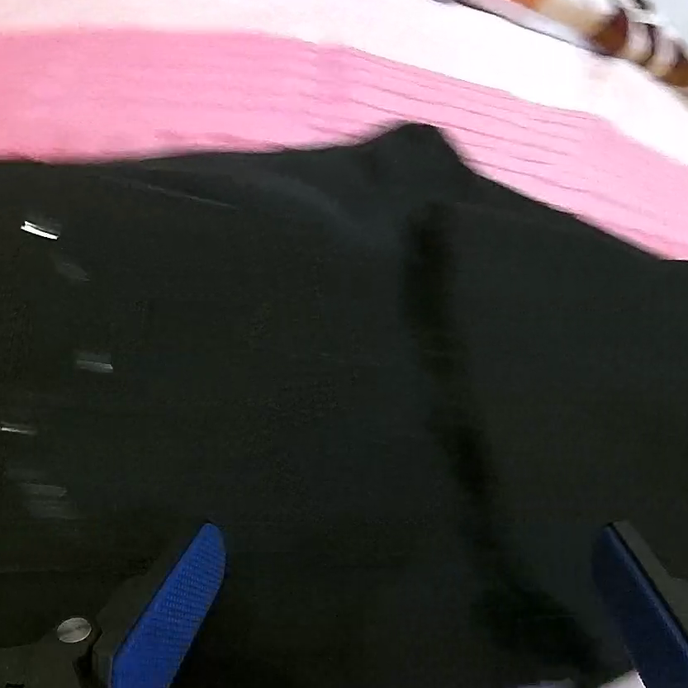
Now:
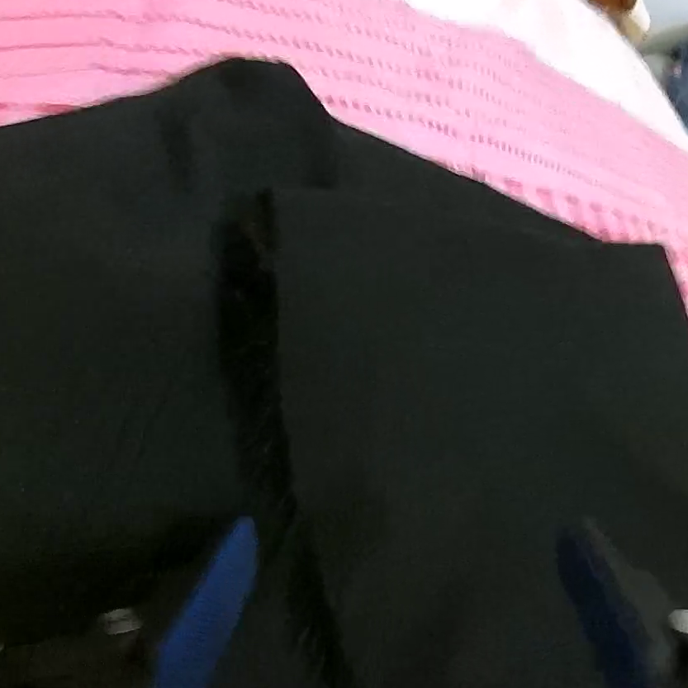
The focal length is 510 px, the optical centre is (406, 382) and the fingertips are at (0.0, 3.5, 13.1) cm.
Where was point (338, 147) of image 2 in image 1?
[476, 189]
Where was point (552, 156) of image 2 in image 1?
[640, 206]
